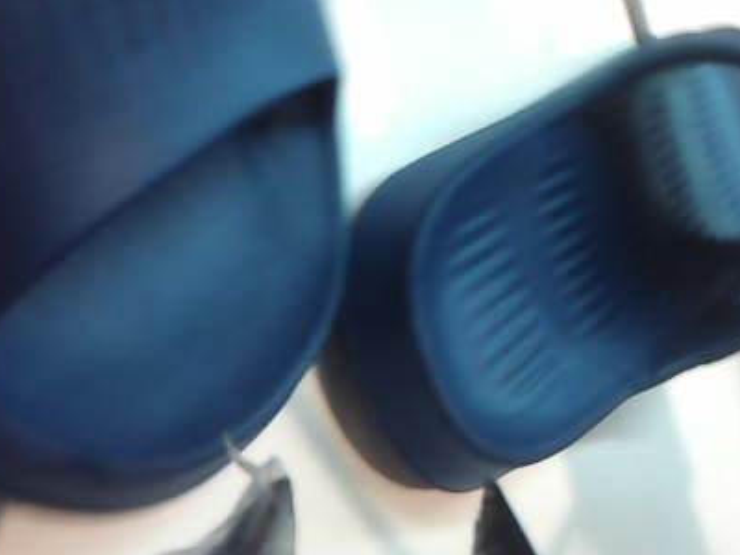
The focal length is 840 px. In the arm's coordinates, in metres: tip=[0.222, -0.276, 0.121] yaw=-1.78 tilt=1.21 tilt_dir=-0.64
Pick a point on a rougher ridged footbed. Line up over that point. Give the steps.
Rougher ridged footbed: pixel (535, 283)
Where the gripper would land: (18, 552)
Offset right in the picture ≈ 0.121 m
Offset up in the picture ≈ 0.082 m
Picture right, in the arm's axes = (cos(yaw), sin(yaw)) = (cos(-1.78), sin(-1.78)) = (-0.208, -0.978)
Picture up, in the arm's axes = (-sin(yaw), cos(yaw)) = (0.978, -0.208)
Move = offset right × picture right + offset up × picture up = 0.121 × (-0.208, -0.978) + 0.082 × (0.978, -0.208) = (0.055, -0.135) m
Target = tip + move = (0.222, -0.276) + (0.055, -0.135) = (0.277, -0.411) m
Distance to move = √(0.055² + (-0.135)²) = 0.146 m
Lined up before the move (within 0.02 m)? 0.146 ≥ 0.02, so no
